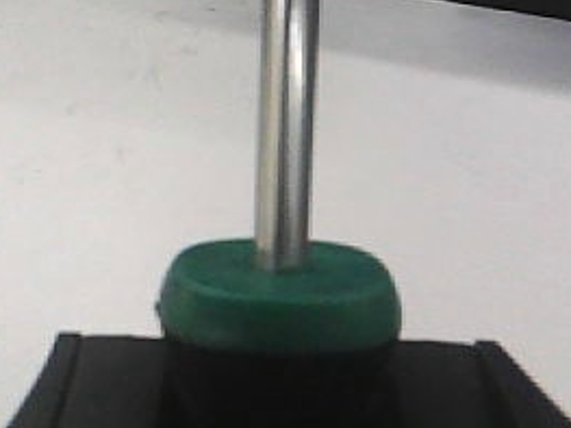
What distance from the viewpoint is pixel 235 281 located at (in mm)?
108

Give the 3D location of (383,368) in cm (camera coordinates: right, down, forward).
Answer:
(0.9, 1.5, 10.5)

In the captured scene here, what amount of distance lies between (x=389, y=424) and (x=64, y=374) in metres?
0.031

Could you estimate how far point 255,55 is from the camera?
0.675 m

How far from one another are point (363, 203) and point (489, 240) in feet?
0.236

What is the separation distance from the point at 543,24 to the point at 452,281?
202mm

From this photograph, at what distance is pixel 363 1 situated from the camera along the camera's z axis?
27.65 inches

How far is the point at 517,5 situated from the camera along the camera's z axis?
681 mm

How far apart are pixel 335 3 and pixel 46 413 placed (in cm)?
62.5

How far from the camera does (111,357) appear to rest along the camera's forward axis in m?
0.108

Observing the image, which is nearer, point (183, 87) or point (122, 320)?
point (122, 320)

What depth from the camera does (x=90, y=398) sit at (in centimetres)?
10.1

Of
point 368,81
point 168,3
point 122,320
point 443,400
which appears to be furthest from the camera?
point 168,3

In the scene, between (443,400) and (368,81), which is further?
(368,81)

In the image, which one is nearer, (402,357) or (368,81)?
(402,357)

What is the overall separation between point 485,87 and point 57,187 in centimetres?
26.1

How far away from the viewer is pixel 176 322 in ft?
0.350

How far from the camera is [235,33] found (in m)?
0.693

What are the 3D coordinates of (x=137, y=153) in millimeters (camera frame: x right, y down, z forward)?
(-87, -36, 638)

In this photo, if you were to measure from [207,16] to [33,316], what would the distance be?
240 millimetres

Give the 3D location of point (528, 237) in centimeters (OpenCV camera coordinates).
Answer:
(13.0, 1.2, 58.2)

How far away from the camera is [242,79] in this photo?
668mm

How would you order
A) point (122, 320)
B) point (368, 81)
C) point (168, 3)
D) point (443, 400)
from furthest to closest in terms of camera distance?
point (168, 3) → point (368, 81) → point (122, 320) → point (443, 400)
